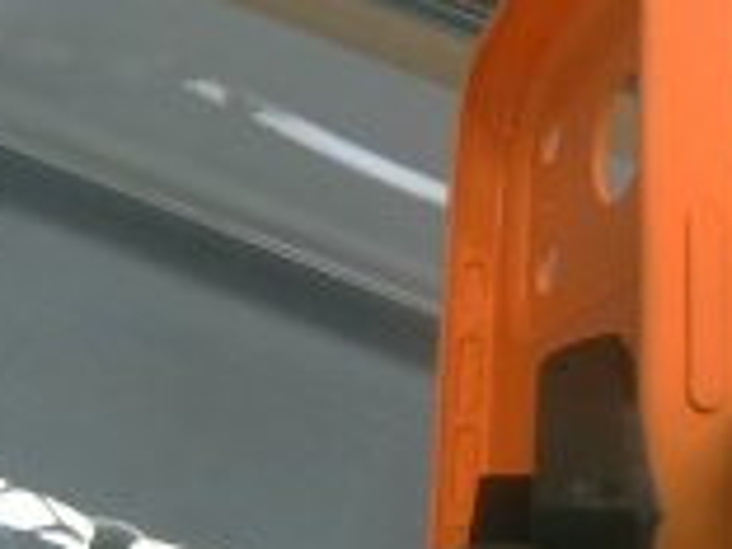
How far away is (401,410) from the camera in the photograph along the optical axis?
0.236 m

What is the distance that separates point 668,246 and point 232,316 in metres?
0.167

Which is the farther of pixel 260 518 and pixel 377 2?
pixel 260 518

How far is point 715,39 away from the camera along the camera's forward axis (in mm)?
102

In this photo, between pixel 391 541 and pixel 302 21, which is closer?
pixel 391 541

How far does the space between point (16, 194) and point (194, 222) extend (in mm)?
42

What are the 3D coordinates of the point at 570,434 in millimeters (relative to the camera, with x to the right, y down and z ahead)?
(17, 14, 85)

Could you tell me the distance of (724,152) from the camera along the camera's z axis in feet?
0.316

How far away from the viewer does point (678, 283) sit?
92 mm

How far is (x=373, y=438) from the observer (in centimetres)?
23.3

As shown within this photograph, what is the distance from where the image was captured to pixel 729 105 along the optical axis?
9.9 centimetres

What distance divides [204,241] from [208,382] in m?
0.038

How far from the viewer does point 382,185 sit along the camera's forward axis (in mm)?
269

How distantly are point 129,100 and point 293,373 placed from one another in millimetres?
89

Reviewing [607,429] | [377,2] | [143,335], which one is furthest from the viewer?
[143,335]

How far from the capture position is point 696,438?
0.087 meters

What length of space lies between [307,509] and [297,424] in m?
0.020

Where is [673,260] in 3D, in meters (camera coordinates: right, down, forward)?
(0.029, -0.002, 0.093)

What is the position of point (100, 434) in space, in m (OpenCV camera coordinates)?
(-0.056, 0.035, 0.235)

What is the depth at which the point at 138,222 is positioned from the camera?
0.864 feet

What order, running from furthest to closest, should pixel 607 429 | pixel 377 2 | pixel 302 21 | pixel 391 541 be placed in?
pixel 302 21
pixel 391 541
pixel 377 2
pixel 607 429

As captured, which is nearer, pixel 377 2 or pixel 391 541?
pixel 377 2

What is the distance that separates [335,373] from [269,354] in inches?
0.62
